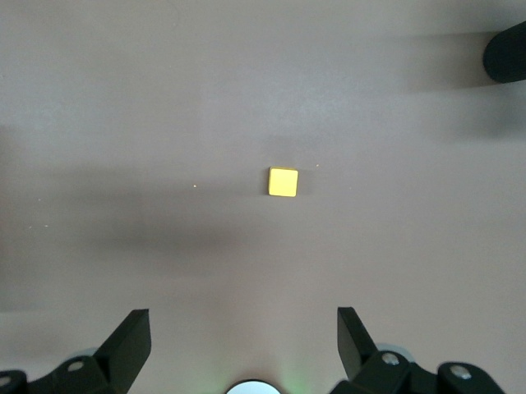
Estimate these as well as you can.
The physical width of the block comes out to 55 mm.
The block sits 595 mm from the camera.
